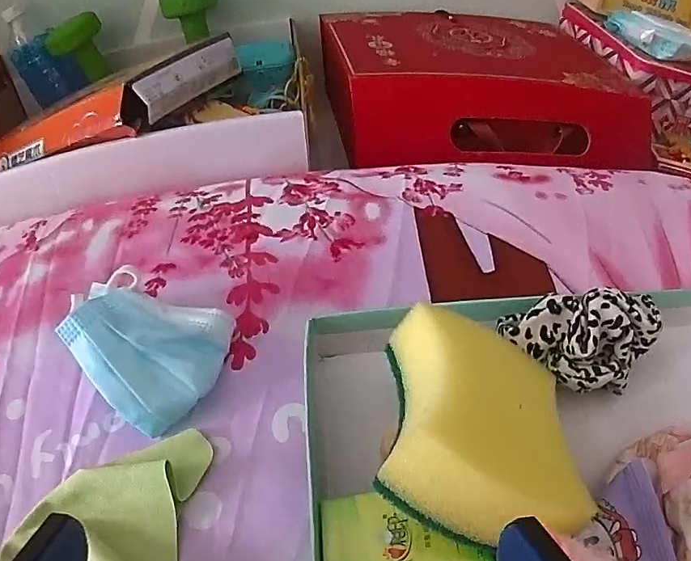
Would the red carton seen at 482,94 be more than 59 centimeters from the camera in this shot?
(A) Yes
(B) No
B
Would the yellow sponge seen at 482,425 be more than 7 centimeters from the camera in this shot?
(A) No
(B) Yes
B
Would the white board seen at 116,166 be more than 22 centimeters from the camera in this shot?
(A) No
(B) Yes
B
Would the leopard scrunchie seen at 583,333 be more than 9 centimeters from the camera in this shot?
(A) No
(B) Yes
B
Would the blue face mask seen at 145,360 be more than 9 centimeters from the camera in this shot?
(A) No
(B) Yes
B
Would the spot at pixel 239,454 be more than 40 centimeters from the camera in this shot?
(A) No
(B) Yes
A
